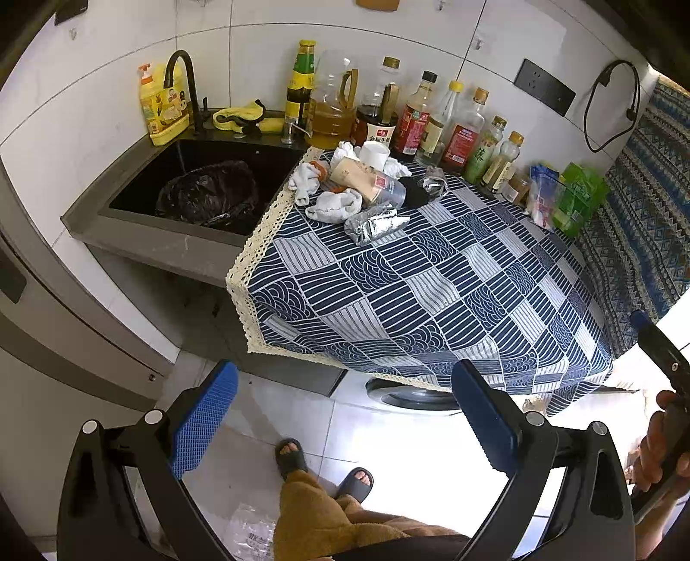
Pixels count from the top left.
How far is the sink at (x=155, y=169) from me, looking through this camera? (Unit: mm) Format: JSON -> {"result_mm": 519}
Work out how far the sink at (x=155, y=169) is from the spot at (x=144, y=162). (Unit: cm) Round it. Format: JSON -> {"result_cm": 4}
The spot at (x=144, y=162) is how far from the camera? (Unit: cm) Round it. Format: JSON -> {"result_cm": 49}
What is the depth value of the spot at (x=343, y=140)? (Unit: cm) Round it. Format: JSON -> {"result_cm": 58}
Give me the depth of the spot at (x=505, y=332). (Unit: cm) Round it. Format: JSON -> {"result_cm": 39}
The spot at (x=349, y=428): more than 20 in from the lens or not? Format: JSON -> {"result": true}
